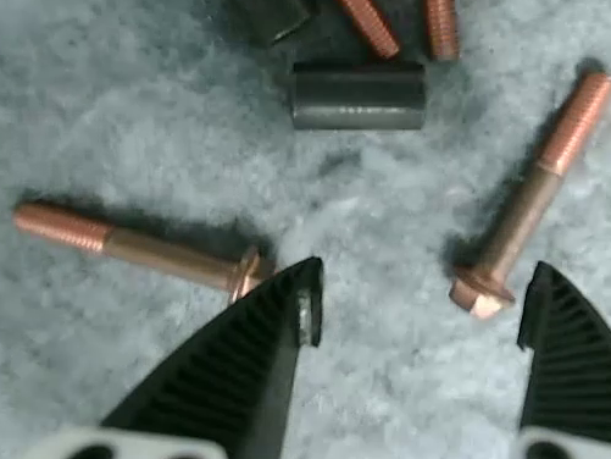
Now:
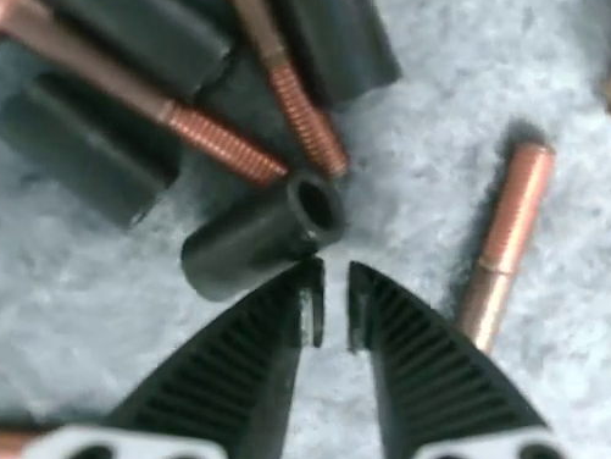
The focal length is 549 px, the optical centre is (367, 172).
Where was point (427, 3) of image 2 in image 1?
out of view
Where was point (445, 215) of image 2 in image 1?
[519, 116]
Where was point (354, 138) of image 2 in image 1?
[466, 31]
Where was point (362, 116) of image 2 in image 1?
[478, 14]
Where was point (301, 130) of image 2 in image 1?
[431, 10]
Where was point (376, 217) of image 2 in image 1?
[463, 103]
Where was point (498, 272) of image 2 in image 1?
[552, 174]
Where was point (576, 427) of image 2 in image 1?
hidden
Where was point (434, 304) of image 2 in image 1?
[486, 192]
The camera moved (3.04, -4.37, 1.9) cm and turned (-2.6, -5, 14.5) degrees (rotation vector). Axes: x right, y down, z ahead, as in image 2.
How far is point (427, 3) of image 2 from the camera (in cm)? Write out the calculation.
In image 1: out of view, so can't triangulate
Depth ~ 11.7 cm
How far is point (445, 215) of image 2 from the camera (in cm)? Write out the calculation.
In image 1: (519, 116)
Lens distortion: small
Without the rotation = (519, 116) rotated by (2.6, 5, -14.5) degrees = (550, 45)
Disparity in y = 45 - 215 = -170 px
Pixels from centre = 45 - 172 = -127 px
Depth = (focal length * move down - pixels from centre * move ahead) / disparity = (549 * (-4.37) - (-127) * 1.9) / (-170) = (-2399.13 - (-241.3)) / (-170) = -2157.83 / (-170) = 12.7 cm
